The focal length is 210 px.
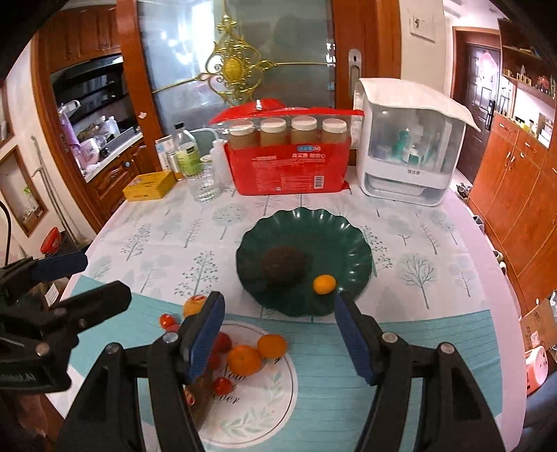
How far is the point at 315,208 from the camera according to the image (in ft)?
1.629

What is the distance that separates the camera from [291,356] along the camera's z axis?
27.6 centimetres

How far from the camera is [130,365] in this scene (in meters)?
0.059

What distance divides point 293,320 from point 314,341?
0.048 m

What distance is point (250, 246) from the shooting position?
40.5 cm

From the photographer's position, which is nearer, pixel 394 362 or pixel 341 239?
pixel 394 362

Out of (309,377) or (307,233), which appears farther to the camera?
(307,233)

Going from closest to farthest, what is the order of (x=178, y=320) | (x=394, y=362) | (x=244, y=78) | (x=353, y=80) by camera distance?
1. (x=394, y=362)
2. (x=178, y=320)
3. (x=353, y=80)
4. (x=244, y=78)

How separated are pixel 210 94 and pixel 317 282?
64.0 centimetres

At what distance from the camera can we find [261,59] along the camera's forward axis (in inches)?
17.70

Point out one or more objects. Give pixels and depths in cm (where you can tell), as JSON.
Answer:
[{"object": "dark brown rough fruit", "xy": [284, 266], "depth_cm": 35.4}, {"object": "sticker", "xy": [199, 298]}, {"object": "dark green scalloped plate", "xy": [313, 222], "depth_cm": 44.1}, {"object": "small orange", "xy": [324, 283], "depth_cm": 32.2}]

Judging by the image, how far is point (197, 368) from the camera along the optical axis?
0.070 meters

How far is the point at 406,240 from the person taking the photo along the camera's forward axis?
0.403m

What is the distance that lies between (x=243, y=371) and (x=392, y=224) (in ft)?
1.388

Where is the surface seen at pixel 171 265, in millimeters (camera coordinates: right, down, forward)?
(-229, 56, 407)

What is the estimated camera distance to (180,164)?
1.960ft

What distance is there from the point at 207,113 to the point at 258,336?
26.36 inches

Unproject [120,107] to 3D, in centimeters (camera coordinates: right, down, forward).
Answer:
(-163.7, -136.3, 140.7)
